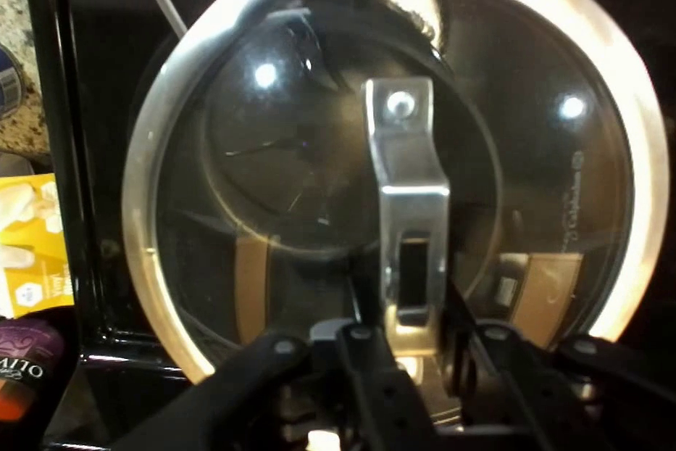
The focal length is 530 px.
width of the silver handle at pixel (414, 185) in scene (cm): 1.6
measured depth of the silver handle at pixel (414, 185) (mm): 127
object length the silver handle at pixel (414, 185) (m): 0.074
